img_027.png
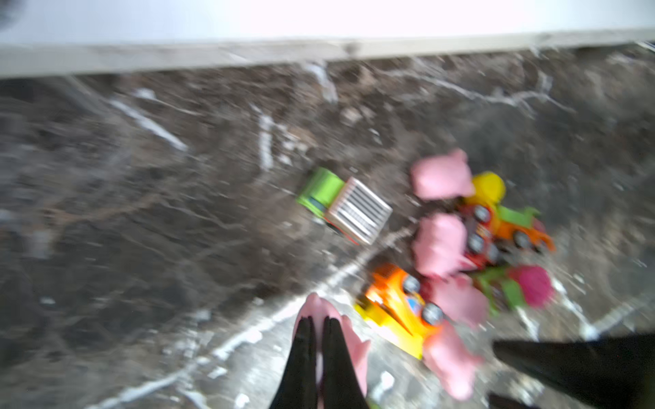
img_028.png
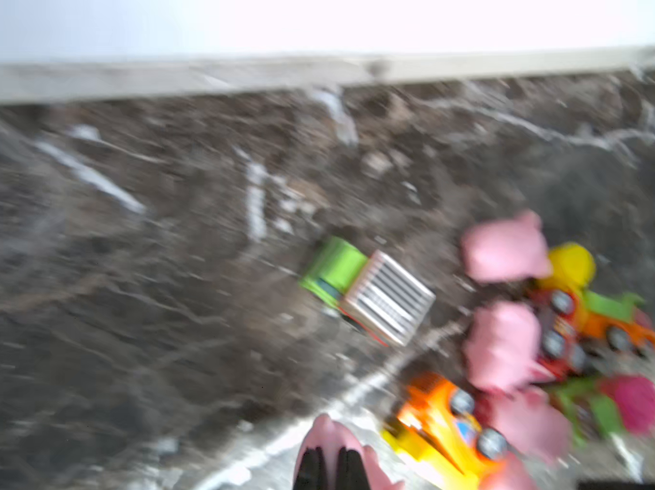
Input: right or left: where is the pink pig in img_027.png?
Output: right
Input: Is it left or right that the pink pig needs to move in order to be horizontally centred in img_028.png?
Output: left
